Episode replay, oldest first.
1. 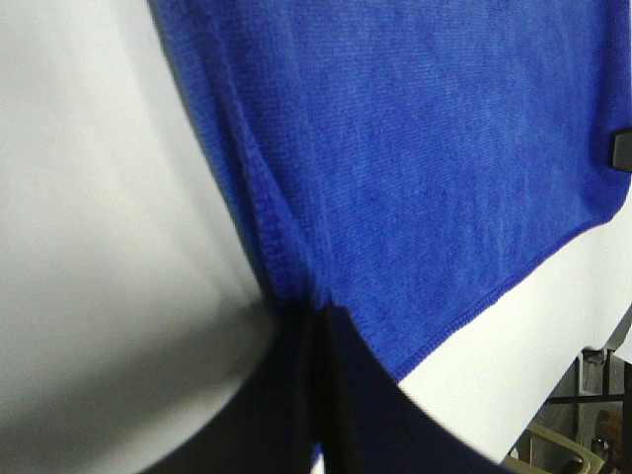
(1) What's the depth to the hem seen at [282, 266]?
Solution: 118mm
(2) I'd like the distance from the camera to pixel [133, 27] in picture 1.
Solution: 93mm
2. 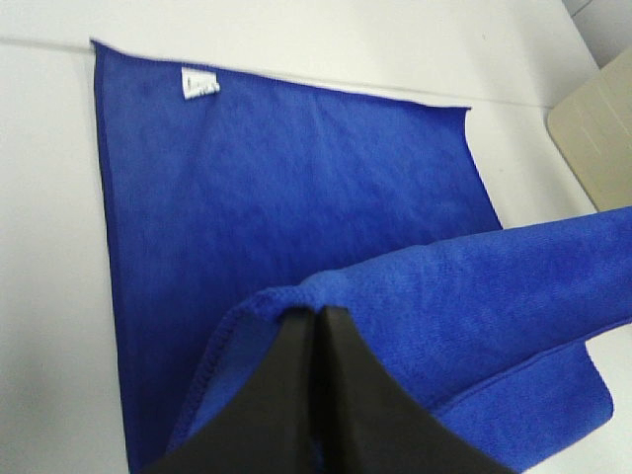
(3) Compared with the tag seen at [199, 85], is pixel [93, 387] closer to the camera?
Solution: yes
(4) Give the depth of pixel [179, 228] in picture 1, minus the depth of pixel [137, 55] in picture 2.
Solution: -228mm
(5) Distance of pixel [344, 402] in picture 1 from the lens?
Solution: 77mm
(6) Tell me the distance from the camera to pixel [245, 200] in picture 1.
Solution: 112mm
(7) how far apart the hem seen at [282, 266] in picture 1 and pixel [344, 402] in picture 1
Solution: 46mm
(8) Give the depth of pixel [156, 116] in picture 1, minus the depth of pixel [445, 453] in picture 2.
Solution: 35mm
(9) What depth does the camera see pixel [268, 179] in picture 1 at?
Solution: 113mm
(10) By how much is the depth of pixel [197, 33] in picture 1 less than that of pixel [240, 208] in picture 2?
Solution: 217mm
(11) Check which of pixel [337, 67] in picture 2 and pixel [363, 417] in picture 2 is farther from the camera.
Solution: pixel [337, 67] in picture 2
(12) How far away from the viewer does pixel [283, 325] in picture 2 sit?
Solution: 105mm
